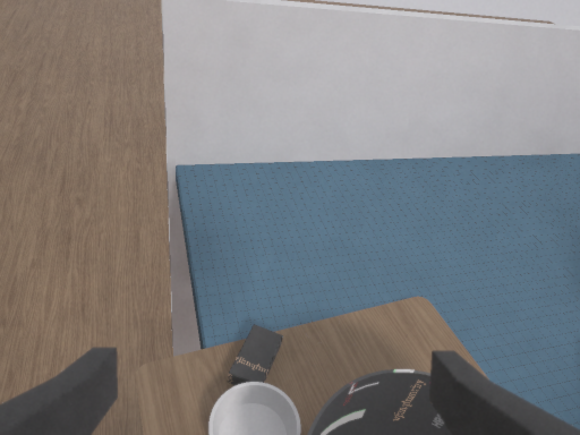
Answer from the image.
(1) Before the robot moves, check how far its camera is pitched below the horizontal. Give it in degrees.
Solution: 39
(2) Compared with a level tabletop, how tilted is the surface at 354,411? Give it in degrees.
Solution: 88
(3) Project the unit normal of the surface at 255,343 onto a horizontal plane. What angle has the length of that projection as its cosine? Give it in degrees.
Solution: 90
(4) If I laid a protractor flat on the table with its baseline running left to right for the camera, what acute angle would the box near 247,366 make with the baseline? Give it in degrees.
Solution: 71
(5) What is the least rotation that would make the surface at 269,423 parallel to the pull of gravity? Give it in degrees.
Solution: 90
